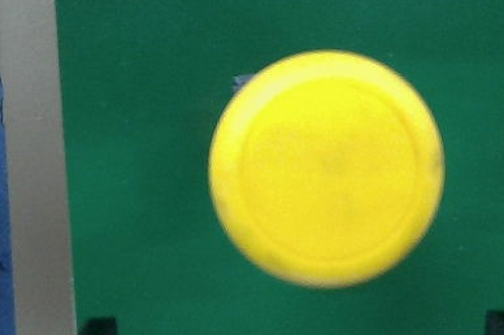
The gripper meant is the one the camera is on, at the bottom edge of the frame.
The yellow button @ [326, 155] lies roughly 5.8 centimeters from the fingertips.
